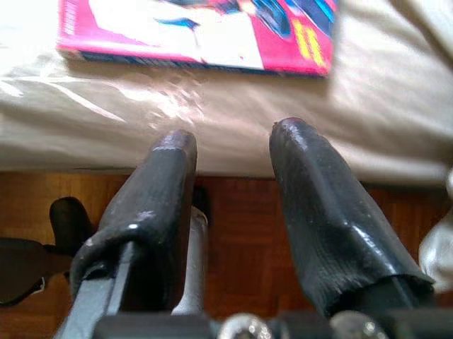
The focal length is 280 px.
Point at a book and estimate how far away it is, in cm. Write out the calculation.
Pixel: (279, 37)
Edge pixels: (58, 38), (330, 38)
Span in the image = 330 - 58 = 272 px
Actual span: about 21.0 cm
Distance = focal length * actual span / span in the image = 280 * 21.0 / 272 = 21.6 cm
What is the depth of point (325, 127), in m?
0.235
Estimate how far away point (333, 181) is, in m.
0.062
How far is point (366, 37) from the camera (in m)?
0.219
